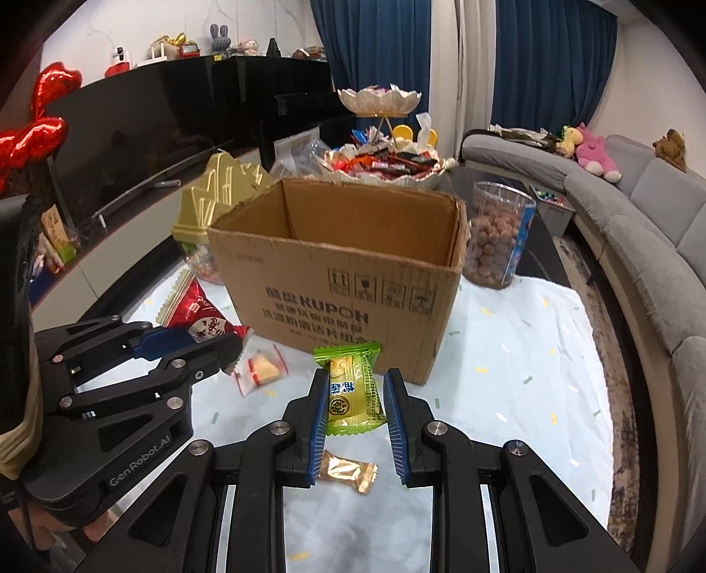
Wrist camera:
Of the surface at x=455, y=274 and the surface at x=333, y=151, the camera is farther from the surface at x=333, y=151.
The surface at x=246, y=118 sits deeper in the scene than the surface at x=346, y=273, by 119.9 cm.
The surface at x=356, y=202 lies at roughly 31.4 cm from the camera.
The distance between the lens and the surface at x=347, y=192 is 30.9 cm.
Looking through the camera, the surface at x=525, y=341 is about 30.4 cm away.
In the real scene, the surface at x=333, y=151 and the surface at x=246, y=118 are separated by 139.3 cm, point to point.
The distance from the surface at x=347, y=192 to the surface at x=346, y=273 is 15.6 cm.
